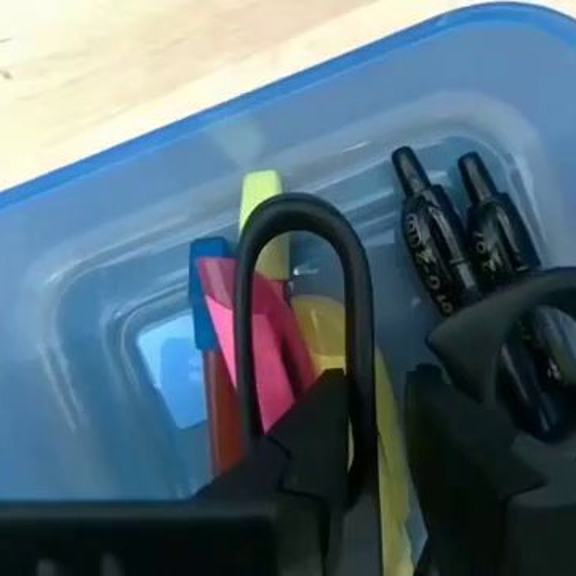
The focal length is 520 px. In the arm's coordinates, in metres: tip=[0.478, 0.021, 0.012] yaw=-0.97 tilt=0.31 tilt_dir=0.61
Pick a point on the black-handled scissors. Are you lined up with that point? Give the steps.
Black-handled scissors: at (356, 304)
Where the gripper would land: (369, 384)
Gap right in the picture ≈ -0.004 m
Gap up in the picture ≈ 0.017 m
Picture right, in the arm's axes = (cos(yaw), sin(yaw)) = (cos(-0.97), sin(-0.97)) = (0.565, -0.825)
Picture up, in the arm's axes = (-sin(yaw), cos(yaw)) = (0.825, 0.565)
Move = gap right × picture right + gap up × picture up = -0.004 × (0.565, -0.825) + 0.017 × (0.825, 0.565) = (0.012, 0.013) m
Target = tip + move = (0.478, 0.021) + (0.012, 0.013) = (0.490, 0.034) m
Distance to move = √(0.012² + 0.013²) = 0.018 m
Lined up (within 0.02 m)? 0.018 < 0.02, so yes
